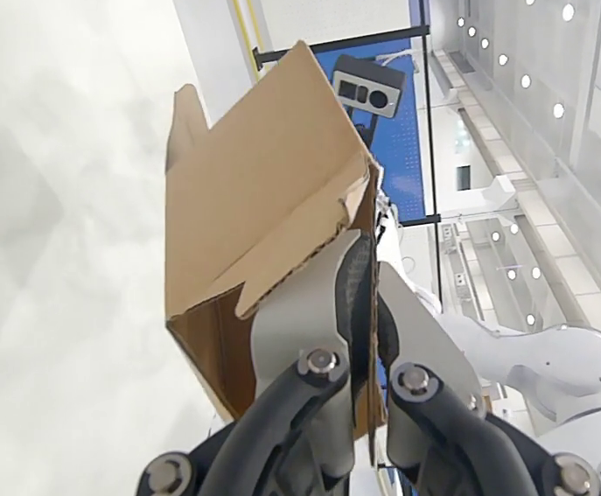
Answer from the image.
- Tell me how far into the scene the spot at x=310, y=32 sits, measured from the camera.
1: 2.91 m
2: 1.76 m
3: 1.07 m
- 1: 2.91 m
- Tell me how far into the scene the spot at x=567, y=275 sits, measured from the camera.
1: 3.35 m
2: 4.85 m
- 2: 4.85 m
- Tell me how far into the scene the spot at x=218, y=45 sits, measured from the camera.
1: 2.47 m
2: 7.07 m
3: 4.18 m
- 1: 2.47 m
- Tell me how far into the scene the spot at x=587, y=204 sits, measured from the camera.
1: 2.98 m
2: 4.80 m
3: 1.85 m
- 2: 4.80 m
- Tell me how far into the scene the spot at x=17, y=96 sits, measured from the camera.
1: 0.33 m
2: 0.64 m
- 1: 0.33 m
